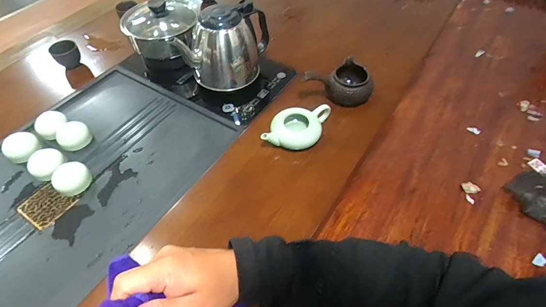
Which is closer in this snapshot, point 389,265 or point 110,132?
point 389,265

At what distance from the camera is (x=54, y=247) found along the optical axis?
19.04 inches

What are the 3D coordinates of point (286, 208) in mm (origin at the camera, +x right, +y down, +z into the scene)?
(22, 91, 535)

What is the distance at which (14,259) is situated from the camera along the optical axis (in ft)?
1.558

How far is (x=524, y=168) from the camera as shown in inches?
56.41

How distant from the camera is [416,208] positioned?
49.13 inches

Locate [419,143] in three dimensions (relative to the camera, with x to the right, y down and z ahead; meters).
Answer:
(0.648, -0.046, 1.430)

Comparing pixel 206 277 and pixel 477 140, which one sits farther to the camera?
pixel 477 140

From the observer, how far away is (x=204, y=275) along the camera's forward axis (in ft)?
0.946

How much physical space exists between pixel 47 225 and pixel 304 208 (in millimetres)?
407

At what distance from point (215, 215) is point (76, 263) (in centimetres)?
20.6

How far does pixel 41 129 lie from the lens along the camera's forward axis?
59.8 centimetres

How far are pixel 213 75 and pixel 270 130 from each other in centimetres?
17.4

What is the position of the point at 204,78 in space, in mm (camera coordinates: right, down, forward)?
(-135, -150, 645)

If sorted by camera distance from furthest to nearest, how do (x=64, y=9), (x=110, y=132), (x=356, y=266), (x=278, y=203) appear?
1. (x=64, y=9)
2. (x=110, y=132)
3. (x=278, y=203)
4. (x=356, y=266)

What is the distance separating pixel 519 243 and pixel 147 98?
134.5 cm

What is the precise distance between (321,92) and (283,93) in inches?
2.92

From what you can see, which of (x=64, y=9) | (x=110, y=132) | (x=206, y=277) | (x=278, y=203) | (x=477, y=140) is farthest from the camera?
(x=64, y=9)

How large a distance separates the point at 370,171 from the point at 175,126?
39.47 inches

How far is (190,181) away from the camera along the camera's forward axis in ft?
1.810

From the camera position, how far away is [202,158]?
0.579 meters

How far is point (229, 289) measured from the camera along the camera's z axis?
300mm

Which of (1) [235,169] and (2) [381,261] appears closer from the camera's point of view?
(2) [381,261]
